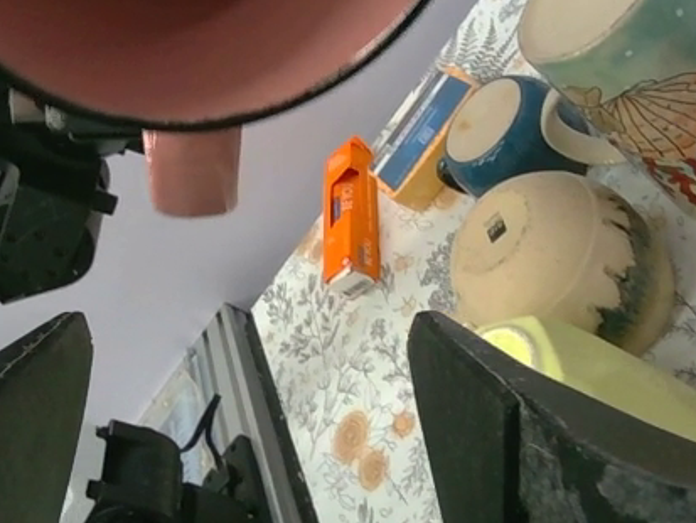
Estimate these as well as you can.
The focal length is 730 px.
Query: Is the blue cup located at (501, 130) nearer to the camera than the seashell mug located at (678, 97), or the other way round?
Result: the seashell mug
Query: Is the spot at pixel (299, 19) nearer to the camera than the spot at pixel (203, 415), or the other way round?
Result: the spot at pixel (299, 19)
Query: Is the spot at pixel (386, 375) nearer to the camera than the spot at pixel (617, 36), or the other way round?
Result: the spot at pixel (617, 36)
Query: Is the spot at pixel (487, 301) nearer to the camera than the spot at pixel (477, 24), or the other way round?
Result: the spot at pixel (487, 301)
